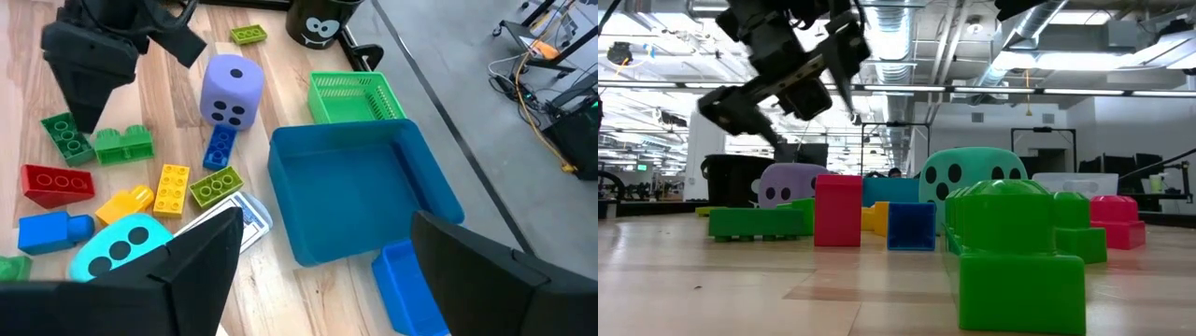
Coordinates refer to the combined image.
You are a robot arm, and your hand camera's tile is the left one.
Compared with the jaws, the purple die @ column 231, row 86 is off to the left.
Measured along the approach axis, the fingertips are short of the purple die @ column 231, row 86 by 31.7 cm.
